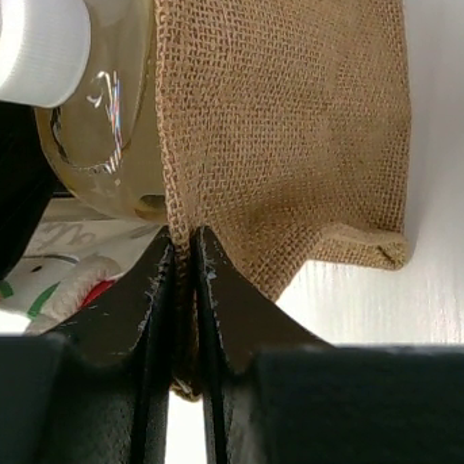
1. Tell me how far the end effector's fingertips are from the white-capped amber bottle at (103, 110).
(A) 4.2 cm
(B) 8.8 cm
A
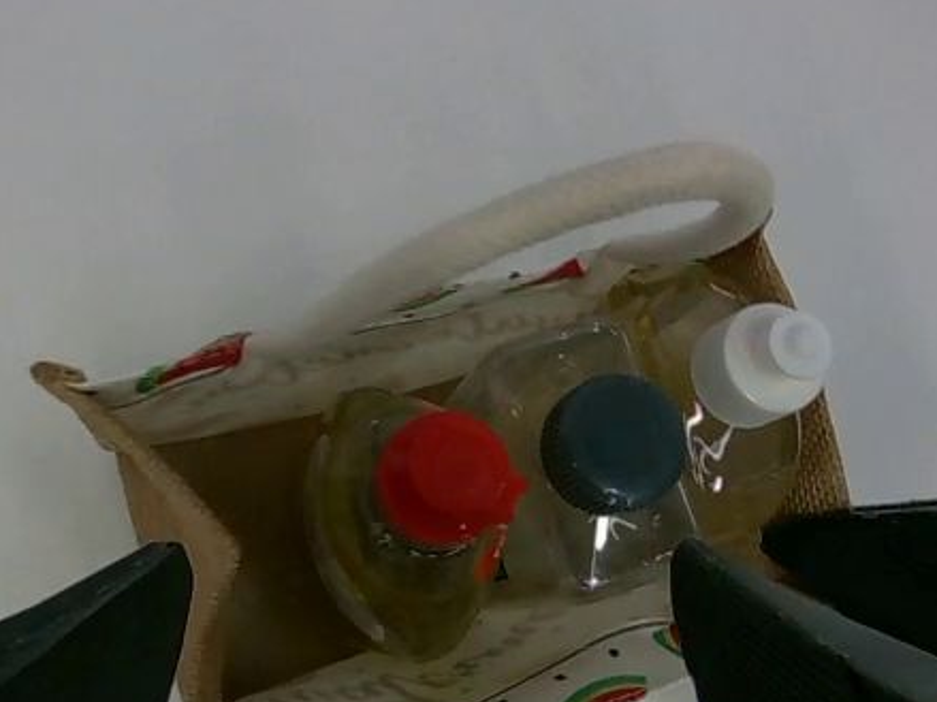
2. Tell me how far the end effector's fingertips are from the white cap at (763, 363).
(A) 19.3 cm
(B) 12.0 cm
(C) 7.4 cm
B
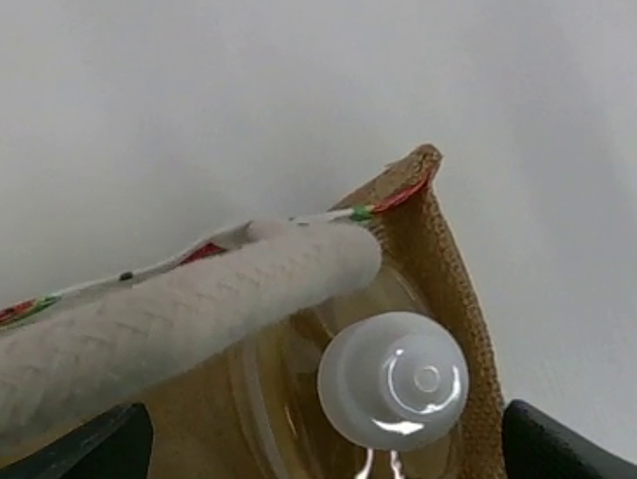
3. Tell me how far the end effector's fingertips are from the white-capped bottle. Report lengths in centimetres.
2.1 cm
